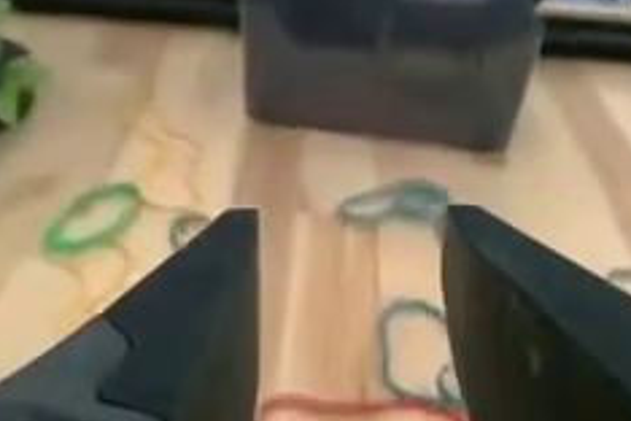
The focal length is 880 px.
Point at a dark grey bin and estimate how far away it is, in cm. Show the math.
Location: (392, 55)
Edge pixels: (242, 33), (529, 70)
Size in the image = sqrt((529 - 242)^2 + (70 - 33)^2) = 289 px
Actual size: about 18.1 cm
Depth = focal length * actual size / size in the image = 880 * 18.1 / 289 = 55.1 cm
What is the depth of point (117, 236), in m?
0.45
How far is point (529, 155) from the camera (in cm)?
56.9
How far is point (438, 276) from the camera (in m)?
0.44
